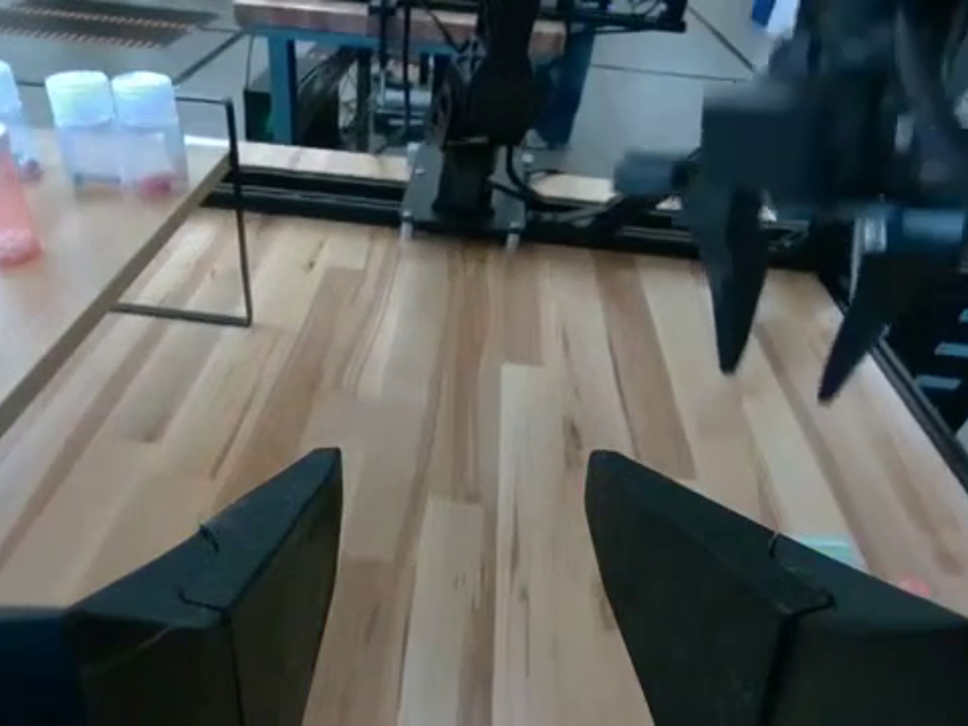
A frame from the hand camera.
- You're looking through the wrist camera. How would you move to aim straight at the white cap near (79, 91) (mm)? Roughly is fine.
- left 194 millimetres and up 76 millimetres
- Quick check: fingertips to the white cap near (79, 91), along the approach axis, how far (mm)? Roughly is fine.
- 284 millimetres
